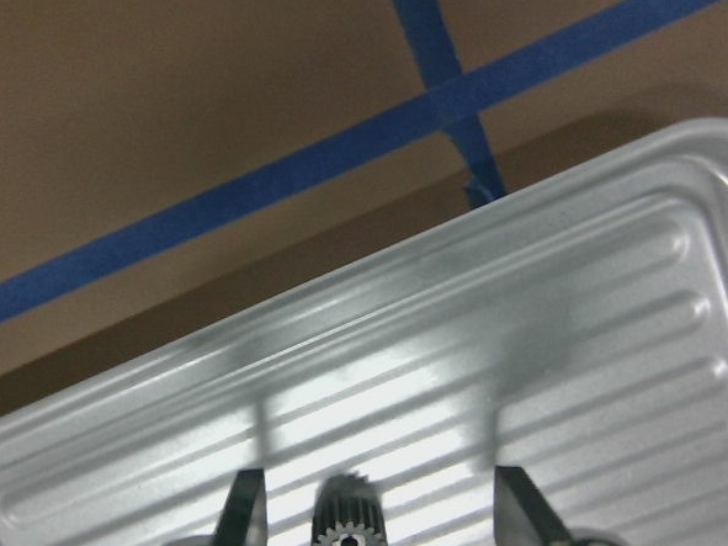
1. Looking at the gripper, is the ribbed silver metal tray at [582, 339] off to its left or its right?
right
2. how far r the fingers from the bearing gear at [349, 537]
1.5 centimeters
